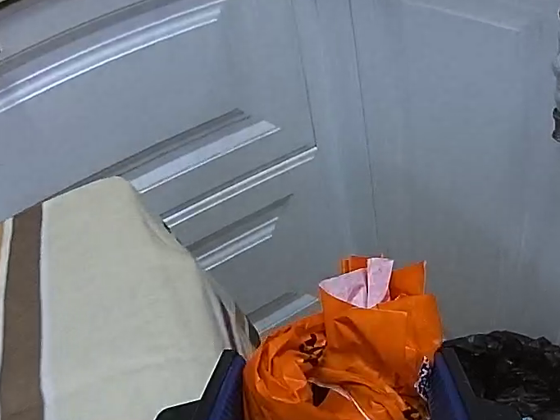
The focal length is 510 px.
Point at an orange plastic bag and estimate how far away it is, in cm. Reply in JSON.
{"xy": [331, 403], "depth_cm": 9.8}
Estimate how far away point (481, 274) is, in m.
0.57
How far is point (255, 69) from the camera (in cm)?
58.1
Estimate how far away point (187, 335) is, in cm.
24.0
